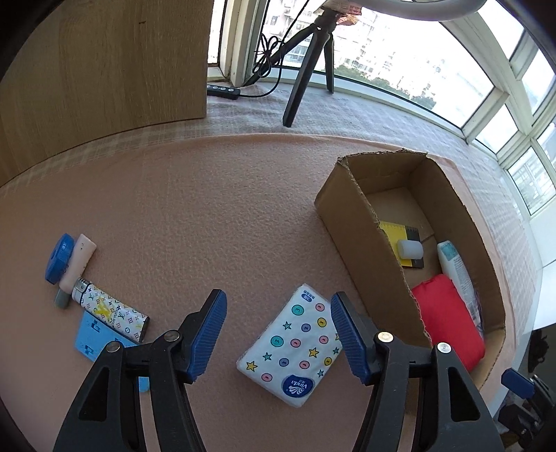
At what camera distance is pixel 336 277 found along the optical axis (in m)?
0.18

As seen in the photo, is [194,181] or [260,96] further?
[260,96]

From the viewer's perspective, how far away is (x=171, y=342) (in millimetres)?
67

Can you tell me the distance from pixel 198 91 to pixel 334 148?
198 mm

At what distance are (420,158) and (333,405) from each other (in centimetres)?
28.7

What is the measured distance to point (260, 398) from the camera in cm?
12.8

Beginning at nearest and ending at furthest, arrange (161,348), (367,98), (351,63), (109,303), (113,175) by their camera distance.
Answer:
(161,348)
(109,303)
(113,175)
(351,63)
(367,98)

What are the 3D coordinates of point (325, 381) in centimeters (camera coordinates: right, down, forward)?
(3.7, 11.7, 14.3)

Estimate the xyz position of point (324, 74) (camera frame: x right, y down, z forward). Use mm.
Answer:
(99, -358, 363)

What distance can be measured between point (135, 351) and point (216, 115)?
0.29m

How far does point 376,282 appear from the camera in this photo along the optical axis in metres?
0.15

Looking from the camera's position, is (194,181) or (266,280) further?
(194,181)

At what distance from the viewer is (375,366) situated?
2.41 inches

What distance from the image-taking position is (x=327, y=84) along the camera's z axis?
340 millimetres

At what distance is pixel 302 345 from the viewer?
128mm

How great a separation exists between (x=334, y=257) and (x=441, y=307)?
114 mm

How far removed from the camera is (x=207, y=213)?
186mm

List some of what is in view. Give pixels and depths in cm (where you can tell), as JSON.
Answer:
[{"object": "blue card", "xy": [94, 339]}, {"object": "tissue pack", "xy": [290, 344], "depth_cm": 12.6}, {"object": "blue round tape measure", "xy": [59, 257]}, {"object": "patterned lighter", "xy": [111, 311], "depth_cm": 12.1}, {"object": "pale pink tube", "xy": [78, 259]}]
